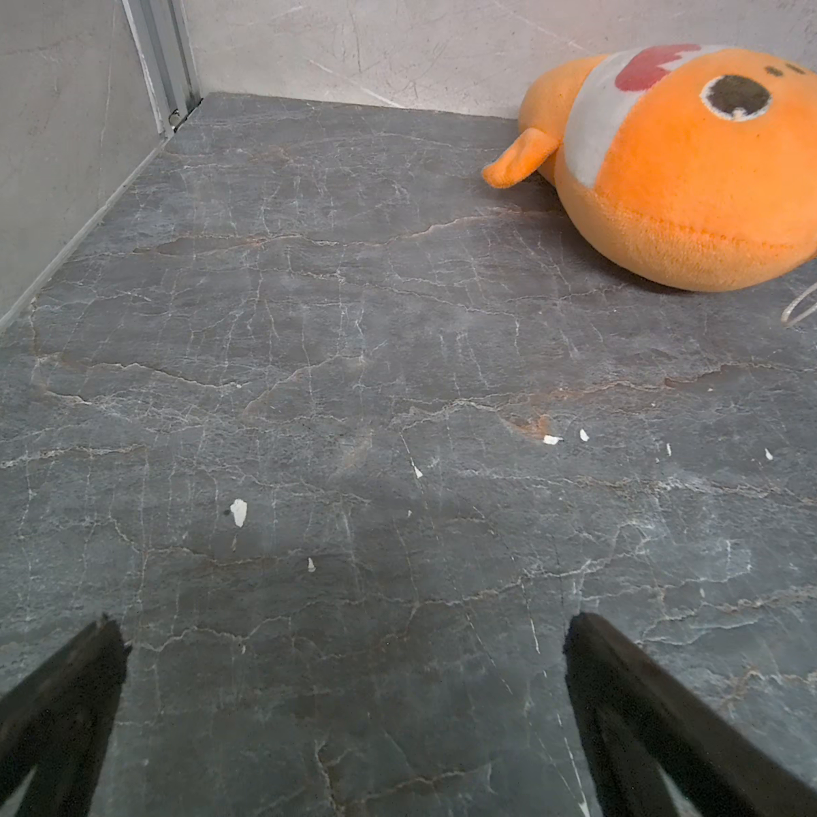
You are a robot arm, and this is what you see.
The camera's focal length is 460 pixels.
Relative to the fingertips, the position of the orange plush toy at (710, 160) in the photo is higher.
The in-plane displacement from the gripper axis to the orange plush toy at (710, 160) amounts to 0.14 m right and 0.08 m up.
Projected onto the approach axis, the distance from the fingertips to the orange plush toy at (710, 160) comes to 0.13 m.
